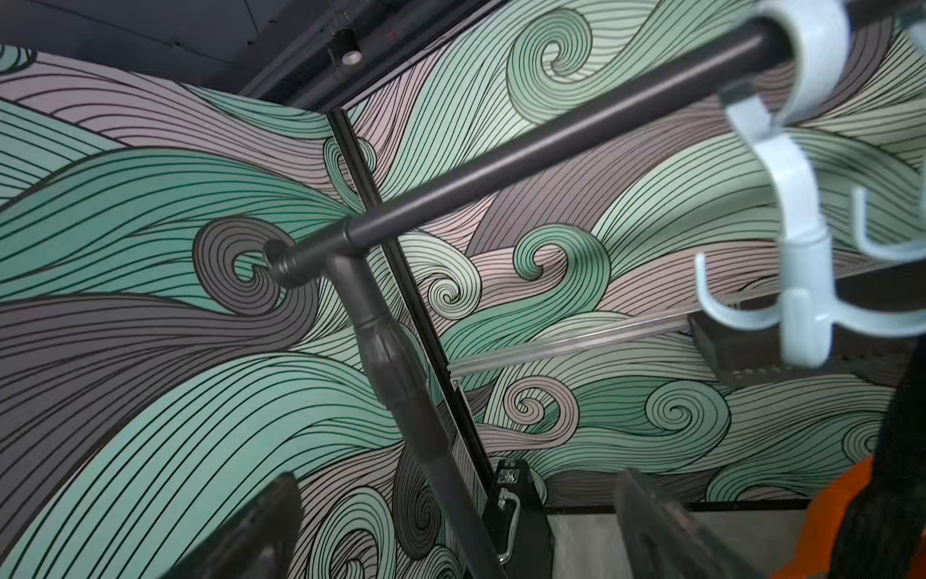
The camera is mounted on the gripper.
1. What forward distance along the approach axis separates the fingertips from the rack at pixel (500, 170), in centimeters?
The approach depth from the fingertips to the rack at pixel (500, 170) is about 9.7 cm.
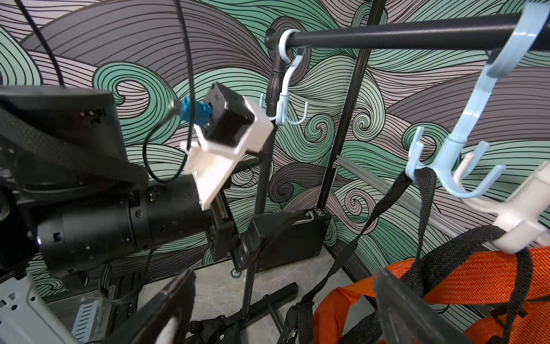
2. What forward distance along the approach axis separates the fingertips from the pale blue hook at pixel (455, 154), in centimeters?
The approach depth from the fingertips to the pale blue hook at pixel (455, 154) is about 7.9 cm.
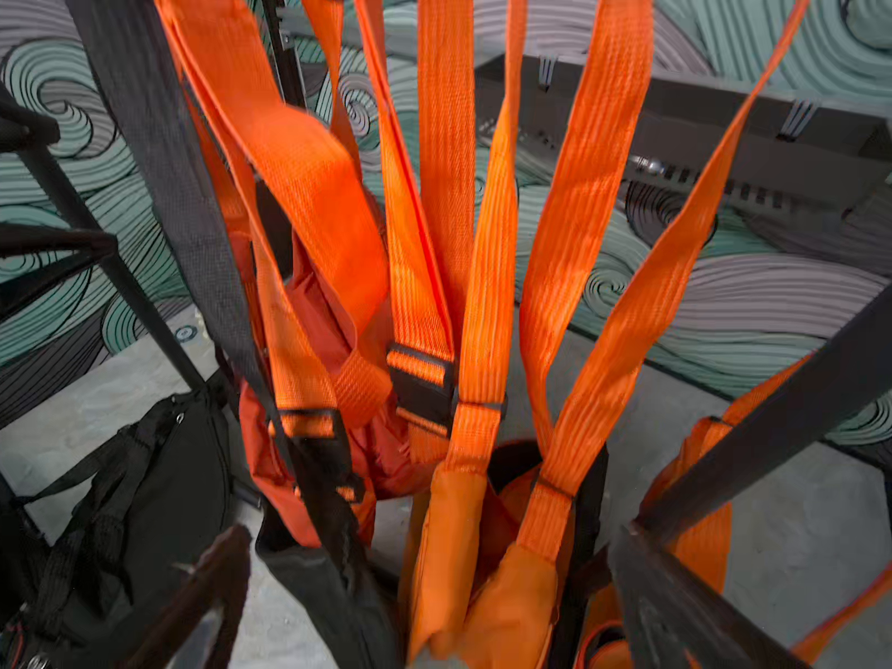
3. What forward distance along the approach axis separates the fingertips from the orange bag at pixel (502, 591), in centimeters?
The approach depth from the fingertips to the orange bag at pixel (502, 591) is about 8.1 cm.
